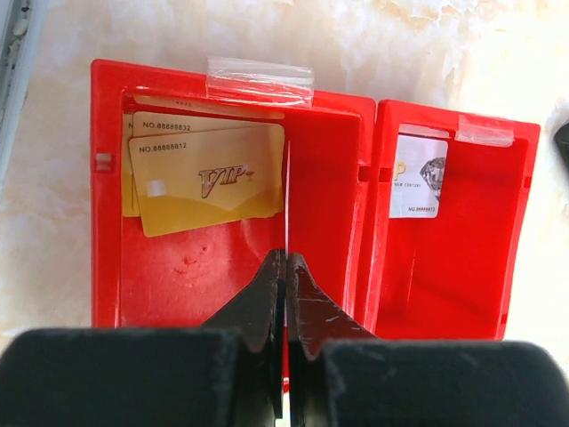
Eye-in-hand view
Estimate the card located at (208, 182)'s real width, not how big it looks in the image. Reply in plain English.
53mm
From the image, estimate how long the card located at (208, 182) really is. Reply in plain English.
Maybe 84mm.
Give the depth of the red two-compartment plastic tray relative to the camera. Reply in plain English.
305mm from the camera.
